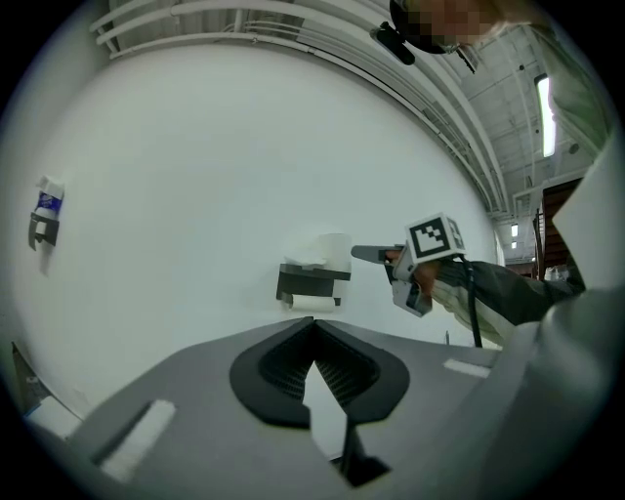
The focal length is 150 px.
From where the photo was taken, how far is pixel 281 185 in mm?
423

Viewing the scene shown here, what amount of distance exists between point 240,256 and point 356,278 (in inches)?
13.99

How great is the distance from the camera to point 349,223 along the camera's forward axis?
478 millimetres

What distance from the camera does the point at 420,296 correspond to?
205 millimetres

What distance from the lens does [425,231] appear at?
7.28 inches

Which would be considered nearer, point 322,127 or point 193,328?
point 193,328

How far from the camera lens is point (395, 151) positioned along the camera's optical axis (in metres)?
0.595

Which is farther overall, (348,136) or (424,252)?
(348,136)

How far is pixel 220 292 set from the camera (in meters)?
0.332

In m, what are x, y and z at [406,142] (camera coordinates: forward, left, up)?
(0.640, -0.526, 0.606)

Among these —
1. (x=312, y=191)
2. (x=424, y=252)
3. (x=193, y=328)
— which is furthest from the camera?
(x=312, y=191)

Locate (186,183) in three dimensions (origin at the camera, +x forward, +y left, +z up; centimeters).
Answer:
(33.1, 37.3, 19.4)

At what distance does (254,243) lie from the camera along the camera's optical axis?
378 mm

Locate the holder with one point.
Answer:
(313, 284)

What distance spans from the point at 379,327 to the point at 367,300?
12.1cm

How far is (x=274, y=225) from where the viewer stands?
15.81 inches

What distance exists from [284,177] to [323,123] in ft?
1.080

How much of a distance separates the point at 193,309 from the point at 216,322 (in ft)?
0.225
